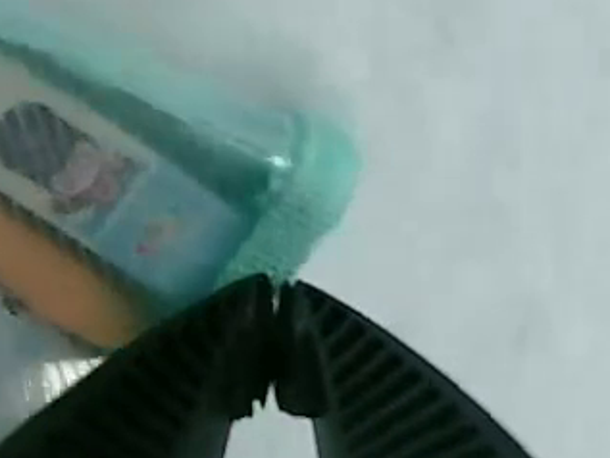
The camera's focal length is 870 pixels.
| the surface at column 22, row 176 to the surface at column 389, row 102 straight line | 6.3 cm |
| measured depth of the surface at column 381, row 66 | 15.1 cm |
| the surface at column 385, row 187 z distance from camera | 15.8 cm |
